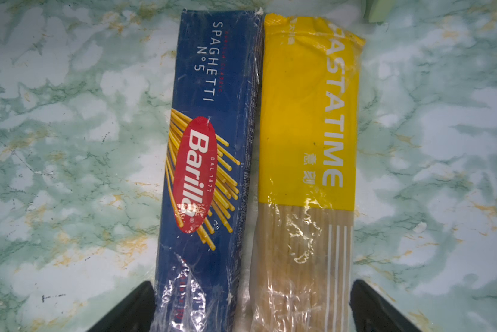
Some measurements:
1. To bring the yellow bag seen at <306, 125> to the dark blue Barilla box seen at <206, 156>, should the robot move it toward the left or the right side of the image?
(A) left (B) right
(A)
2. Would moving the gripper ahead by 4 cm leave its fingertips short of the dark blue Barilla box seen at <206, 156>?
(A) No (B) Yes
(B)
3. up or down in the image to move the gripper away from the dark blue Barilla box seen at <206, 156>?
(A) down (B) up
(A)
